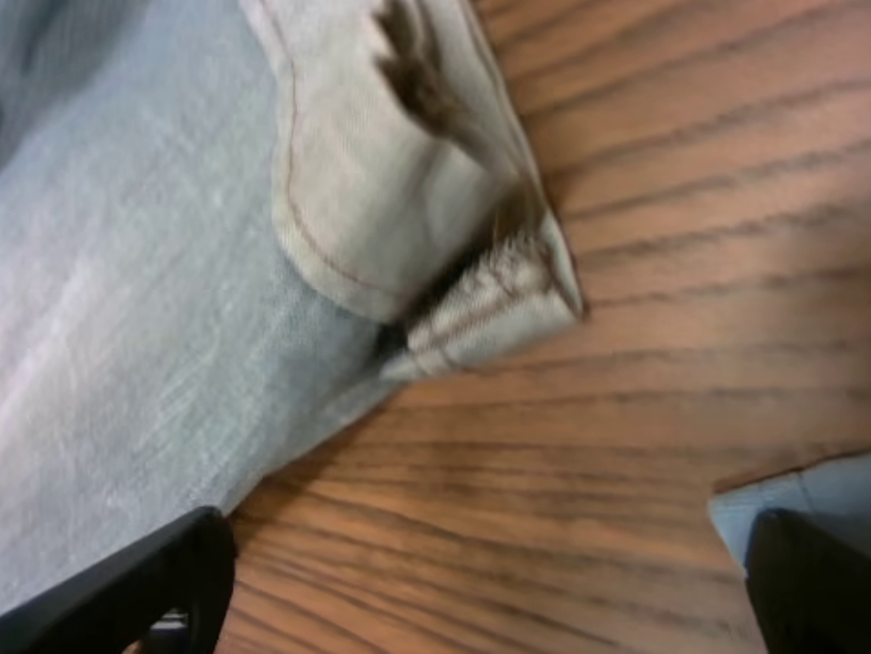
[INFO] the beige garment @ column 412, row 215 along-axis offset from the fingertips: 4.2 cm.
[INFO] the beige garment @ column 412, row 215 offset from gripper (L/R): 1.5 cm left.
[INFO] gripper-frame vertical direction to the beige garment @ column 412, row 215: Up.
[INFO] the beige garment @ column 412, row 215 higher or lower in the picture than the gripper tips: Higher.
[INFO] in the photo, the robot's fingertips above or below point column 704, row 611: Above.
